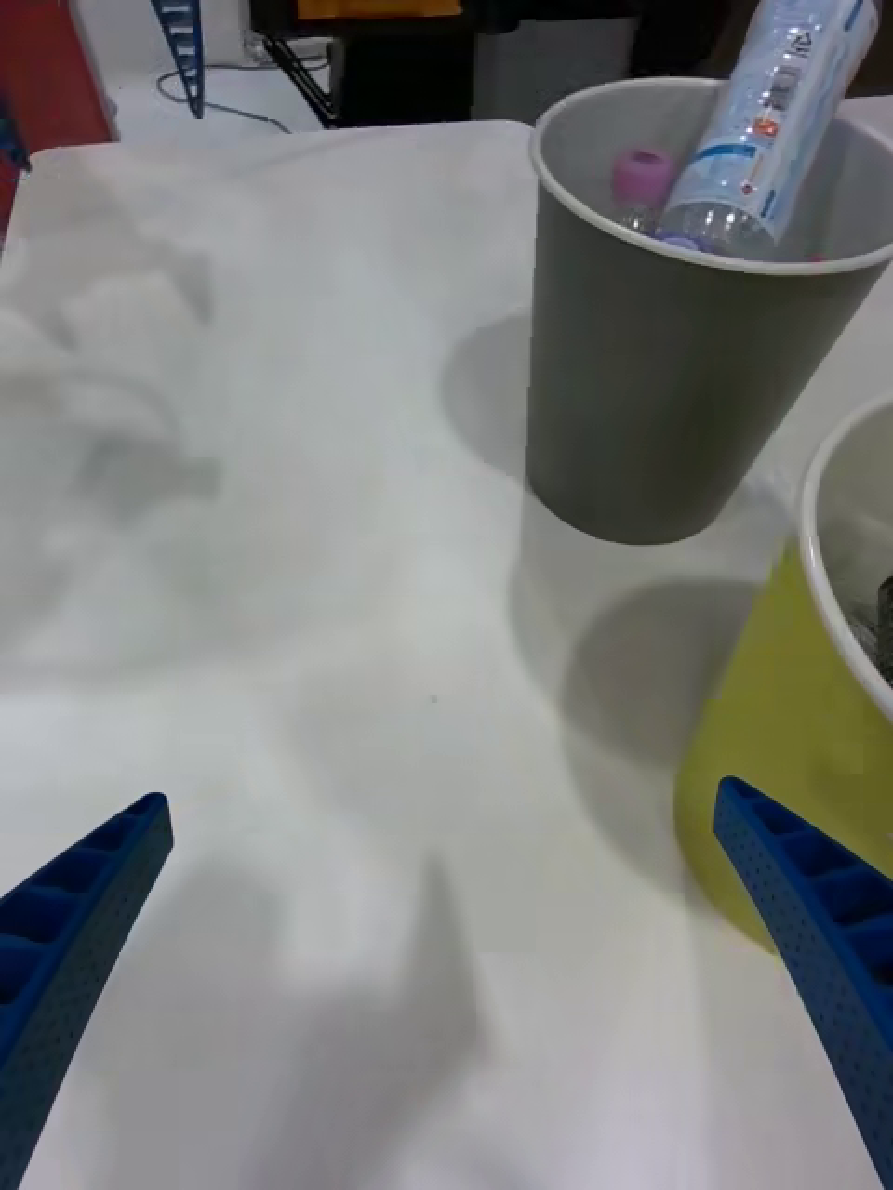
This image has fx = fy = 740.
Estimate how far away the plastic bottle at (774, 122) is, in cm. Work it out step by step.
Actual size ≈ 5.7 cm
Endpoints: (720, 97), (820, 144)
Size in pixels = √((820 - 720)² + (144 - 97)²) = 110 px
Depth = focal length × actual size / size in pixels = 740 × 5.7 / 110 = 38.3 cm
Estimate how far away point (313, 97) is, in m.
1.29
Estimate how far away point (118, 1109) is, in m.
0.32
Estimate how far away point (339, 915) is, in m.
0.37
